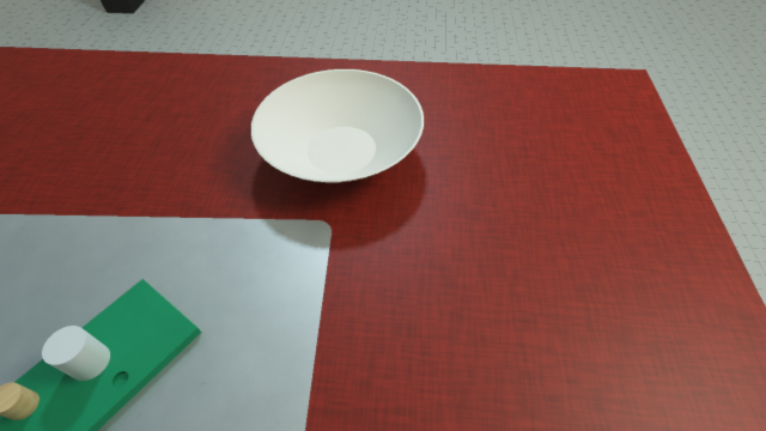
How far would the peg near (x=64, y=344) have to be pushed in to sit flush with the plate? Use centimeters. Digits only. 3.0
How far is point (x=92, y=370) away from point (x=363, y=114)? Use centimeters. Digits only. 31.3
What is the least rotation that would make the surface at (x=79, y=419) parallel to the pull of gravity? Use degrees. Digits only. 90
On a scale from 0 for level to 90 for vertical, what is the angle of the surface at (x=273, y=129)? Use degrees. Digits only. 42
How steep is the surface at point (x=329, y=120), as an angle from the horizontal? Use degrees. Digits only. 37
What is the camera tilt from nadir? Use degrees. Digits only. 38
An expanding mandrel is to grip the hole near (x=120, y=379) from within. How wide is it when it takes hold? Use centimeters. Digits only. 1.0
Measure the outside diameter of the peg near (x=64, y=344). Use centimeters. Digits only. 2.5
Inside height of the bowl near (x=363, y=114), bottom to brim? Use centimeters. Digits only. 3.8
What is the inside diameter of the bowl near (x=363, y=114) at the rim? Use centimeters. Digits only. 15.4
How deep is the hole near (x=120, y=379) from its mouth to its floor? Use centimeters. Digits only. 0.4
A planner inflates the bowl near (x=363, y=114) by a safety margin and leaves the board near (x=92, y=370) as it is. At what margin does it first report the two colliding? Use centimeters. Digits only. 13.1
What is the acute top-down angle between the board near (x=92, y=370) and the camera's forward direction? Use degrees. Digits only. 38
